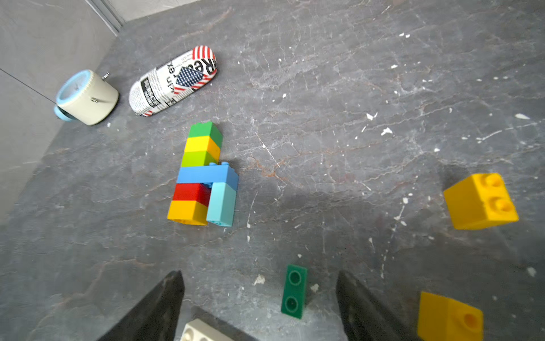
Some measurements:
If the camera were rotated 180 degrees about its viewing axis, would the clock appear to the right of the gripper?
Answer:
yes
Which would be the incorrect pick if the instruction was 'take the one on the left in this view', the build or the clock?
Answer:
the build
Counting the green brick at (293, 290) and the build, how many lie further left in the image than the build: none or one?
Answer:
none
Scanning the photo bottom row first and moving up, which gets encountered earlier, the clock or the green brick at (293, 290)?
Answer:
the green brick
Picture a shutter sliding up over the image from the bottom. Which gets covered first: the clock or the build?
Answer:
the build
